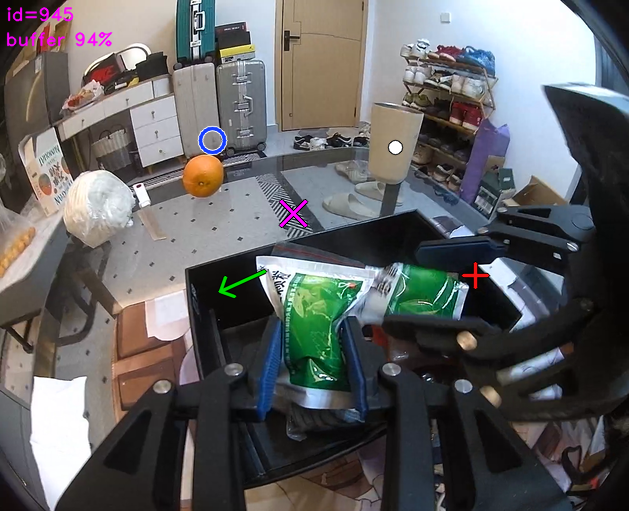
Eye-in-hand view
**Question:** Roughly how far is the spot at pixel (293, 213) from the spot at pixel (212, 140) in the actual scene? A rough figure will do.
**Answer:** 161 centimeters

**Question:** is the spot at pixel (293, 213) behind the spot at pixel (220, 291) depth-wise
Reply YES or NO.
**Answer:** YES

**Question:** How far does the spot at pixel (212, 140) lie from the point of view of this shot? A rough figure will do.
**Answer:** 150 centimeters

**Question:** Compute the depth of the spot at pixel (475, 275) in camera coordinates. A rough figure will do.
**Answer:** 14 centimeters

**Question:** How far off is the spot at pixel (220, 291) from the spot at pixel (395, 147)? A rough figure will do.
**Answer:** 33 centimeters

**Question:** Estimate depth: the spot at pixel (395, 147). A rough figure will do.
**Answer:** 33 centimeters

